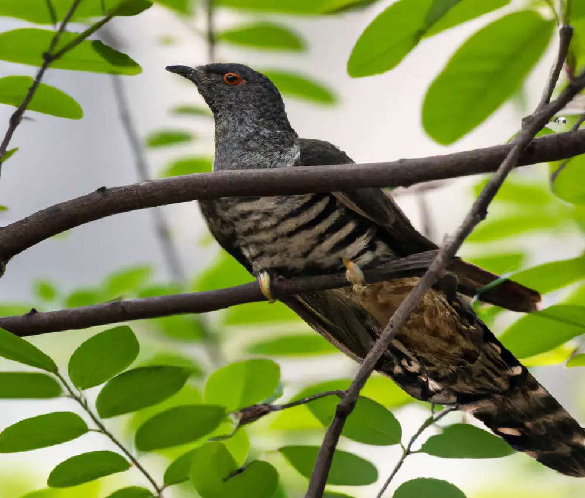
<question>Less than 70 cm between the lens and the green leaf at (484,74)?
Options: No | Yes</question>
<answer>Yes</answer>
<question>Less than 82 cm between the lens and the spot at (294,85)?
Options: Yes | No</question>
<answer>Yes</answer>
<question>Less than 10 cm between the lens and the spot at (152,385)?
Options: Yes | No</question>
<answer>No</answer>
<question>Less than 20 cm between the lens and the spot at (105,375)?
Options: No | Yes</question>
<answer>No</answer>
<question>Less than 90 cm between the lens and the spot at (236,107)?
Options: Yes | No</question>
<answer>Yes</answer>
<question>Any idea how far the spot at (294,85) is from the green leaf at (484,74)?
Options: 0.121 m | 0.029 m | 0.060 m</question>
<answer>0.121 m</answer>
